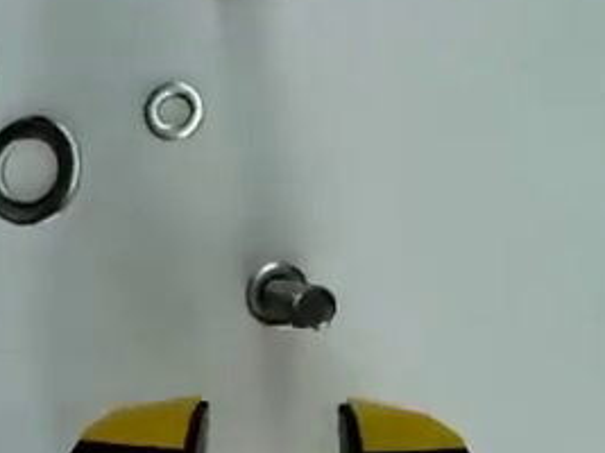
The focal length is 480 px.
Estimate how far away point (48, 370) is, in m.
0.134
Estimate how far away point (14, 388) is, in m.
0.132
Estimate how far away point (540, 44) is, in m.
0.168
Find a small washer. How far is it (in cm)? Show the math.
Pixel: (175, 91)
Opposite edges: (146, 110), (202, 110)
Span in pixels = 202 - 146 = 56 px
Physical span ~ 1.8 cm
Depth = focal length * physical span / span in pixels = 480 * 1.8 / 56 = 15.4 cm
